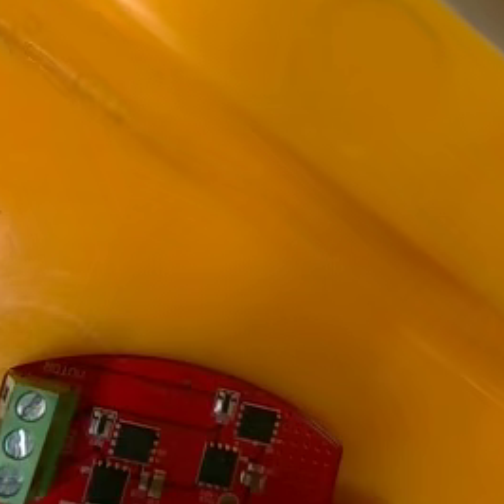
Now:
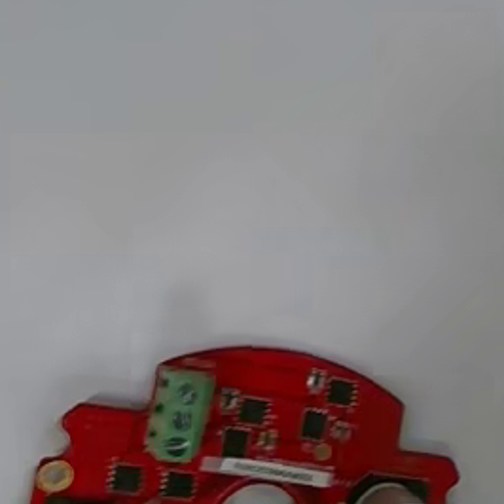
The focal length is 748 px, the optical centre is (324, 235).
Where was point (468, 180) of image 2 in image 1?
out of view
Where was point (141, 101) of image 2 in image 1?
out of view
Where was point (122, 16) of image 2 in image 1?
out of view
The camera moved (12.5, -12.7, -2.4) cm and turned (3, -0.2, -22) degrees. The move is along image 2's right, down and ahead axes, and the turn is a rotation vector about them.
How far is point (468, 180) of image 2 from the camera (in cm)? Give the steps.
Same point in image 1: out of view, so can't triangulate
Depth ≈ 16.5 cm
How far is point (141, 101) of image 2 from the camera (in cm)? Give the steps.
Same point in image 1: out of view, so can't triangulate
Depth ≈ 15.0 cm
